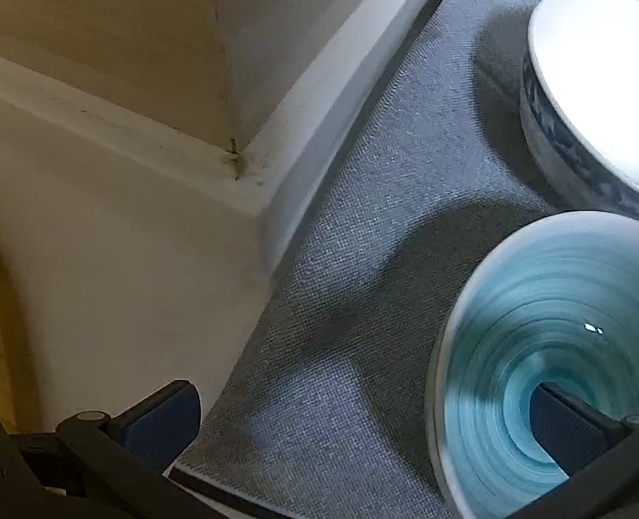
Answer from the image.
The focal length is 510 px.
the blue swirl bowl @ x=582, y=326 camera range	17.3cm
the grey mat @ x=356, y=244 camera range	18.8cm
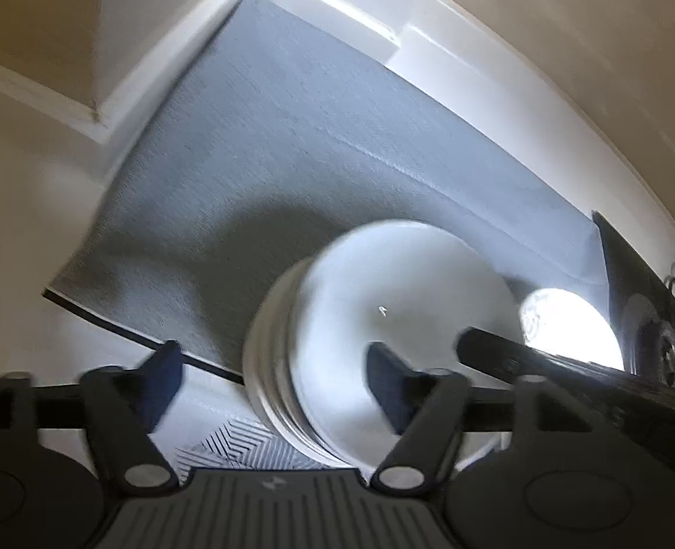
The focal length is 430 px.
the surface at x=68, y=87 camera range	18.2cm
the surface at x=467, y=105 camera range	44.5cm
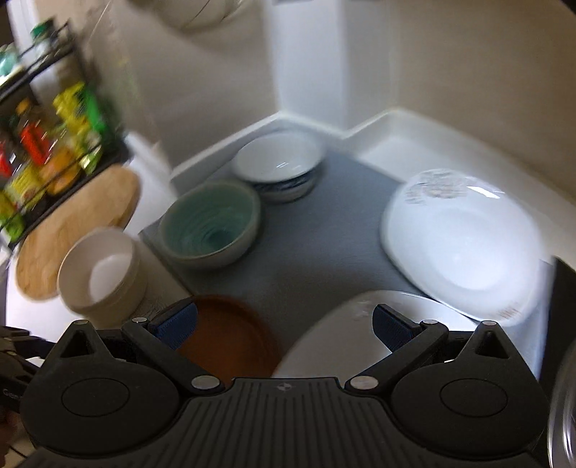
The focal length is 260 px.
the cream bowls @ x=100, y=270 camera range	31.3cm
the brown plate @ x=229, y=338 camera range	27.2cm
